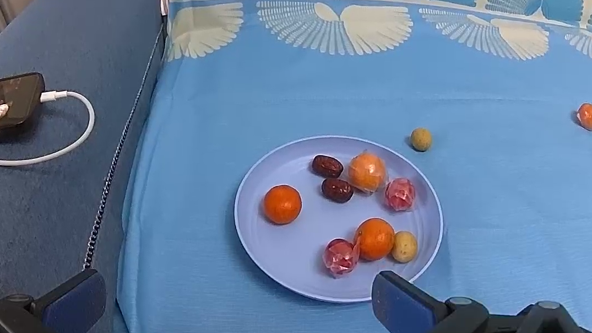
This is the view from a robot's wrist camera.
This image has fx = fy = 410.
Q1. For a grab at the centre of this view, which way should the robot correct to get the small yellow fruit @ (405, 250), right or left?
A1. right

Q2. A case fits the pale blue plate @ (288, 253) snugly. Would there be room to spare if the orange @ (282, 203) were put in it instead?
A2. yes

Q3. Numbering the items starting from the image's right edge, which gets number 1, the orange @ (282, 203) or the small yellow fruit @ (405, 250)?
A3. the small yellow fruit

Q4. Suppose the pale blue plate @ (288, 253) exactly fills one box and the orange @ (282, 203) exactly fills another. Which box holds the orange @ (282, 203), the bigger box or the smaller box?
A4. the smaller box

